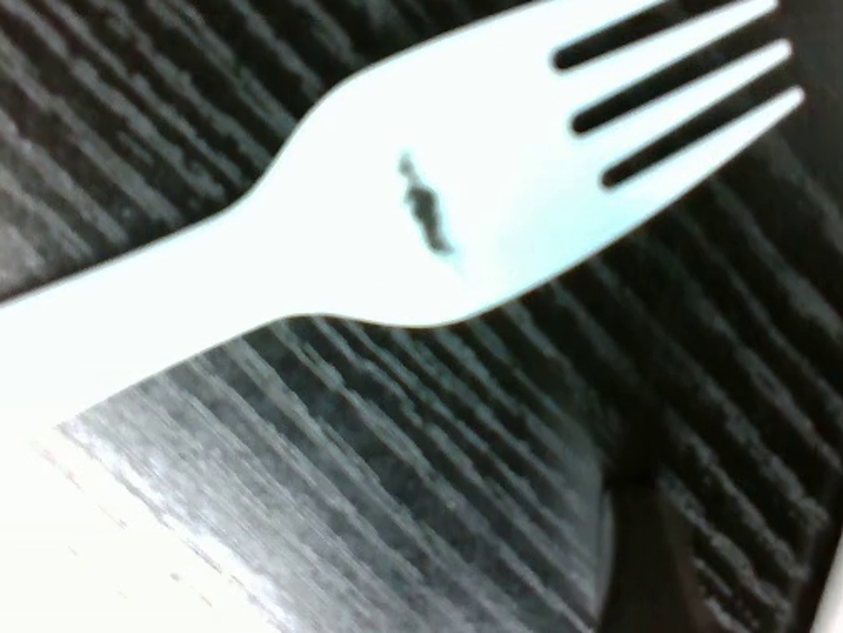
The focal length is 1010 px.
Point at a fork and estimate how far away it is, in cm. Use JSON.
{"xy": [435, 189], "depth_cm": 9.8}
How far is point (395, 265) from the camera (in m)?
0.101
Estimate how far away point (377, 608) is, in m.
0.122
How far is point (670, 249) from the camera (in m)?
0.109
